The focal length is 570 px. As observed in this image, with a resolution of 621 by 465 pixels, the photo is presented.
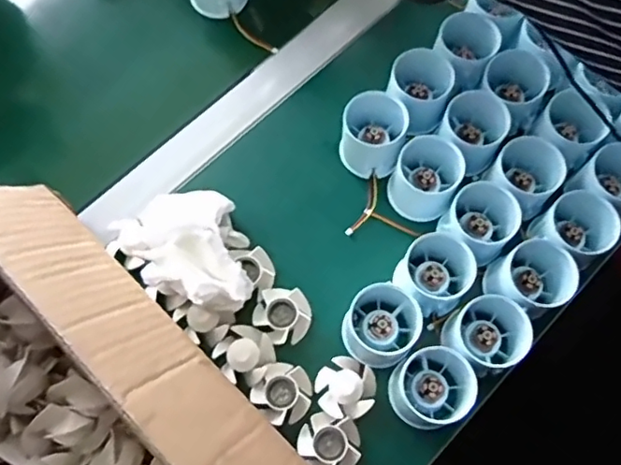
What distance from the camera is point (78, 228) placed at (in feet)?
1.337

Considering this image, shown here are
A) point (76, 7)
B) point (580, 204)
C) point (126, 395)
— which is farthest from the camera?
point (76, 7)

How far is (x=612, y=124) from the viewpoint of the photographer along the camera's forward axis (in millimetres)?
450

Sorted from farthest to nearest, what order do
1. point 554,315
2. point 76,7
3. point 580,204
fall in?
point 76,7 → point 580,204 → point 554,315

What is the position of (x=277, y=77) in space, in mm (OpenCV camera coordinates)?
(-32, -149, 553)

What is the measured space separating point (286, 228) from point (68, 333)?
207 mm

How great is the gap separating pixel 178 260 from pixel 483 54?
1.050 ft

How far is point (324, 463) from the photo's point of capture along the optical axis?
0.397m

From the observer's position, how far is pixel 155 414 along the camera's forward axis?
0.318m

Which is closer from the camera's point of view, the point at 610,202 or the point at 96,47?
the point at 610,202

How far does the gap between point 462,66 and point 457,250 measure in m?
0.163

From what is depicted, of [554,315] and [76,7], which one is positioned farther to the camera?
[76,7]

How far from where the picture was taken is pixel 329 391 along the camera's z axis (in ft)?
1.372

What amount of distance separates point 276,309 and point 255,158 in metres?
0.158

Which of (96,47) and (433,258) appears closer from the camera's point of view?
(433,258)

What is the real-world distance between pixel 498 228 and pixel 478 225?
29 millimetres

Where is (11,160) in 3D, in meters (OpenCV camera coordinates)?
(-0.437, -0.105, 0.842)

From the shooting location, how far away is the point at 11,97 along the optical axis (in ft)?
2.607

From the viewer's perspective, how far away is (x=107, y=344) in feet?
1.099

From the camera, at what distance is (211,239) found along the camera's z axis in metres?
0.399

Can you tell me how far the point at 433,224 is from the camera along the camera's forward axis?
0.475 meters

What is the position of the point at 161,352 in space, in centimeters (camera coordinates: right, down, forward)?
(-9.3, 7.5, 35.6)

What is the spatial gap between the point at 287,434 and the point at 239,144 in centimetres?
27.0
